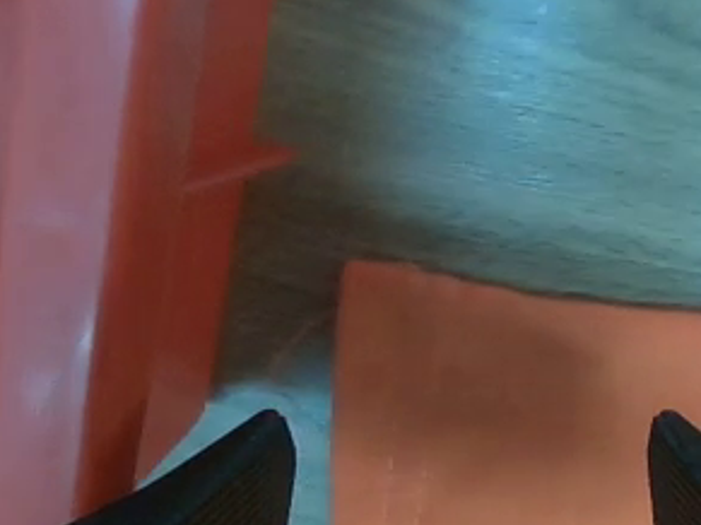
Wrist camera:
the spot at pixel x=682, y=56 z distance from camera (centimetres) = 15.0
measured distance the spot at pixel x=682, y=56 to the spot at pixel x=543, y=475 (centimetres) = 8.0
the spot at pixel x=497, y=304 depth from viewpoint (centimetres) = 16.9
the spot at pixel x=543, y=475 distance from viewpoint (centimetres) = 17.4
depth at the spot at pixel x=203, y=490 (centimetres) = 11.3
the spot at pixel x=143, y=150 z distance from camera (centimetres) = 9.6
